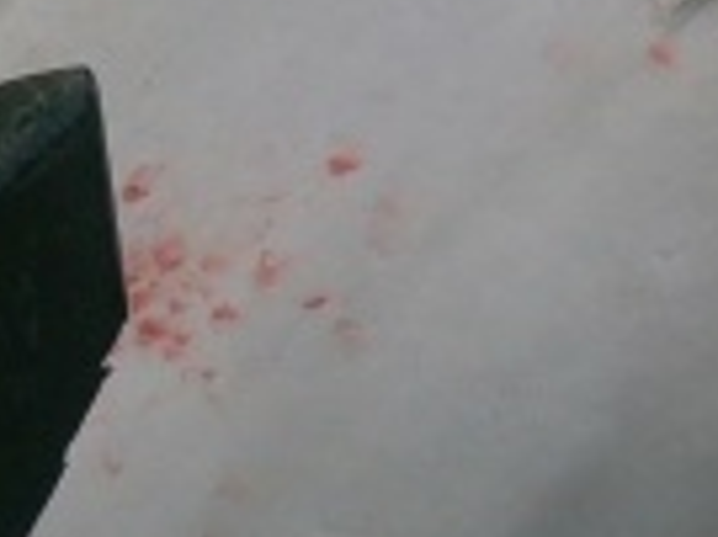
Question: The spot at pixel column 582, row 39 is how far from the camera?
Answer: I'd say 15.6 centimeters.

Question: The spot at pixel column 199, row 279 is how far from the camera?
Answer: I'd say 16.1 centimeters.

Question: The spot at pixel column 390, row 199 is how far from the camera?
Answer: I'd say 15.5 centimeters.

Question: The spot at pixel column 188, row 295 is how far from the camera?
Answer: I'd say 16.0 centimeters.

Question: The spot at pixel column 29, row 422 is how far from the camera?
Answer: I'd say 9.3 centimeters.

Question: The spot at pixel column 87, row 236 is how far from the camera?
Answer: I'd say 10.4 centimeters.

